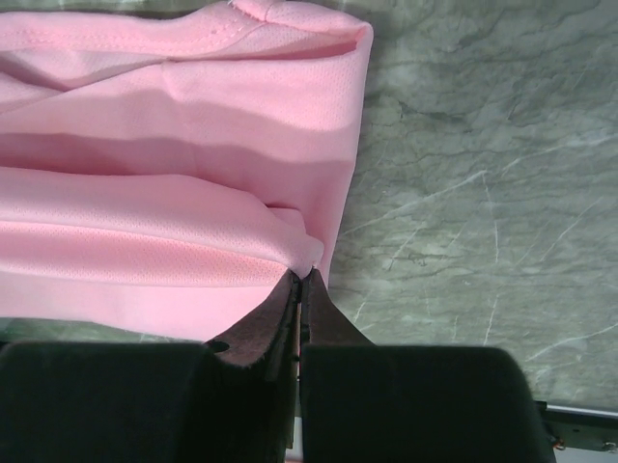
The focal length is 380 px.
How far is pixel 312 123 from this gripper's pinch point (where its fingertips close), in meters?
0.063

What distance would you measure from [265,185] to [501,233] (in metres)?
0.126

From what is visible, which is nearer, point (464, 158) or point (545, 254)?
point (464, 158)

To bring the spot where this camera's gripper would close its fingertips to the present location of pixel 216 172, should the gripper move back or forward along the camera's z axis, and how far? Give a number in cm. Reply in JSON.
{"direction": "forward", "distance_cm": 3.1}

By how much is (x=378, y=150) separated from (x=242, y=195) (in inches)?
2.55

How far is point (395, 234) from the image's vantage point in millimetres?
214

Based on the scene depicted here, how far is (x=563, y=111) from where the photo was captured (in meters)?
0.148

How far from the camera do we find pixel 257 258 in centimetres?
14.5

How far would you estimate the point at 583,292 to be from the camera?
226 mm

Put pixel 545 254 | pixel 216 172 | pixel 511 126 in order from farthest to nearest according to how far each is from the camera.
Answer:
1. pixel 545 254
2. pixel 216 172
3. pixel 511 126

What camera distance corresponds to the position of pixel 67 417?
30 mm

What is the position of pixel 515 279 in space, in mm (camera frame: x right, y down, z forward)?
(119, 30, 226)

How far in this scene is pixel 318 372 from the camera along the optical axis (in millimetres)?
32

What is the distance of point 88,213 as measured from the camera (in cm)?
15.7

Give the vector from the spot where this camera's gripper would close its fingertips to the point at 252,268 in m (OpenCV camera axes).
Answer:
(-0.021, -0.003, 0.005)

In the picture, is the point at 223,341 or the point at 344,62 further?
the point at 344,62

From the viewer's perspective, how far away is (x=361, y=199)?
0.649ft

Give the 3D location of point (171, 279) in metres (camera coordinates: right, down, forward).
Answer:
(-0.064, 0.022, 0.166)

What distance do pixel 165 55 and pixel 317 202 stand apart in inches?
3.51

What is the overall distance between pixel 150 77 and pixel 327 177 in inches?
3.39

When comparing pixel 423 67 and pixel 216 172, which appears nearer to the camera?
pixel 423 67

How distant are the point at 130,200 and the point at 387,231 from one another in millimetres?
130

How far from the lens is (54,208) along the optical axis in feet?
0.524

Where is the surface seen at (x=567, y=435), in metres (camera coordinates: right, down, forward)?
(0.252, 0.207, 0.378)

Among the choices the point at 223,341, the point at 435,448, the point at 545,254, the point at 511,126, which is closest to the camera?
the point at 435,448

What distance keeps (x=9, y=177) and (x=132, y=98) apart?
0.065 m

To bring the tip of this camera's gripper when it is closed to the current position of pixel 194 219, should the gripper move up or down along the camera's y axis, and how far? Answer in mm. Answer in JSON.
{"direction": "up", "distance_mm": 22}
